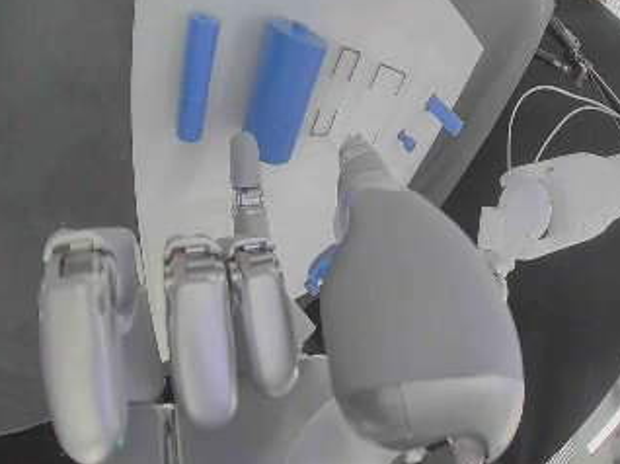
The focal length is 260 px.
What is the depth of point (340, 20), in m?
0.153
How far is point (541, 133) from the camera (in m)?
0.597
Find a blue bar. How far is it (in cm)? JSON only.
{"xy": [435, 104], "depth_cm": 27.0}
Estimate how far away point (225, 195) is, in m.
0.184
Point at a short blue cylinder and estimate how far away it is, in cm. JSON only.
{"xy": [291, 55], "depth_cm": 11.7}
